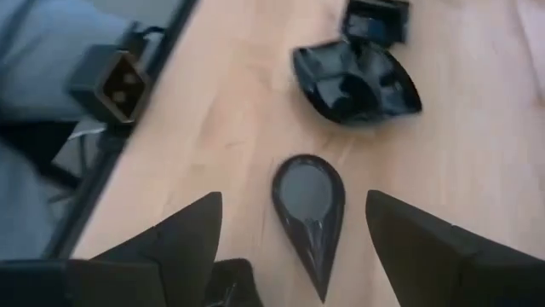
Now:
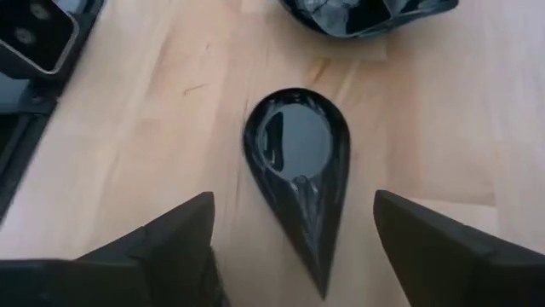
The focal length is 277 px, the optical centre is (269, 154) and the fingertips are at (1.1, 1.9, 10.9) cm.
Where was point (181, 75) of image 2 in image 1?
[224, 132]
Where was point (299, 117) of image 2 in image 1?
[311, 175]
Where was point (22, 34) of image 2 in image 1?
[117, 95]
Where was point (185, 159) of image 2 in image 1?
[226, 198]
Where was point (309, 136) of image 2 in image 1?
[317, 189]
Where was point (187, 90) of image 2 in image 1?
[229, 144]
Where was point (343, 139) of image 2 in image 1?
[340, 194]
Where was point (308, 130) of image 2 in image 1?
[317, 185]
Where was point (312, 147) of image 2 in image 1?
[319, 199]
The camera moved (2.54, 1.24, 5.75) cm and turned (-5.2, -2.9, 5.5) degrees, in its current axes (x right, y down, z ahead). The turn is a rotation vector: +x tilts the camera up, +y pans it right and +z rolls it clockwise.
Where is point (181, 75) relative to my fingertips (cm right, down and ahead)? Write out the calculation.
Match in image 1: (224, 132)
Lens distortion: small
With the camera's turn undone = (224, 132) rotated by (5.2, 2.9, -5.5) degrees = (235, 111)
Parallax in x = 235 - 181 = 54 px
Pixels from centre = 235 - 269 = -34 px
Depth = (focal length * move right - pixels from centre * move ahead) / parallax = (277 * 2.54 - (-34) * 5.75) / 54 = (703.58 - (-195.5)) / 54 = 899.08 / 54 = 16.6 cm
Right of the camera = (x - centre x) * depth / focal length = (181 - 269) * 16.6 / 277 = -5.3 cm
Down from the camera = (y - centre y) * depth / focal length = (75 - 154) * 16.6 / 277 = -4.7 cm
From the fingertips = (right, down, depth) - fingertips = (-5.3, -4.7, 16.6) - (1.1, 1.9, 10.9) = (-6.4, -6.6, 5.7) cm
Between the fingers? no
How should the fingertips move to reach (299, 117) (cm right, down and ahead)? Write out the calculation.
Match in image 1: (311, 175)
Lens distortion: small
With the camera's turn undone = (311, 175) rotated by (5.2, 2.9, -5.5) degrees = (326, 145)
Parallax in y = 145 - 117 = 28 px
Pixels from centre = 145 - 154 = -9 px
Depth = (focal length * move down - pixels from centre * move ahead) / parallax = (277 * 1.24 - (-9) * 5.75) / 28 = (343.48 - (-51.75)) / 28 = 395.23 / 28 = 14.1 cm
Right of the camera = (x - centre x) * depth / focal length = (299 - 269) * 14.1 / 277 = 1.5 cm
Down from the camera = (y - centre y) * depth / focal length = (117 - 154) * 14.1 / 277 = -1.9 cm
From the fingertips = (right, down, depth) - fingertips = (1.5, -1.9, 14.1) - (1.1, 1.9, 10.9) = (0.4, -3.8, 3.2) cm
Between the fingers? no
